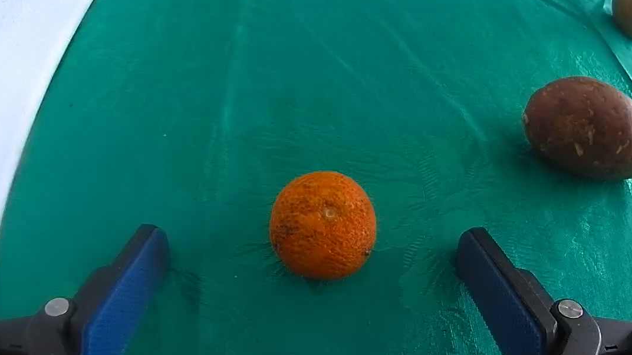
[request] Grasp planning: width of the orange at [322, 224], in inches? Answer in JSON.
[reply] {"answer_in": 1.2}
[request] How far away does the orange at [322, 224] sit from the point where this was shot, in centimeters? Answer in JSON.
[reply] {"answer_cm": 9.4}
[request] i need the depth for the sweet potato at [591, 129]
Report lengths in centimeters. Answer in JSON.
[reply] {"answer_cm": 10.4}
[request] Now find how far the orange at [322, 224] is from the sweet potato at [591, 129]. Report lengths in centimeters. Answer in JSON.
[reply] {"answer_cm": 10.3}
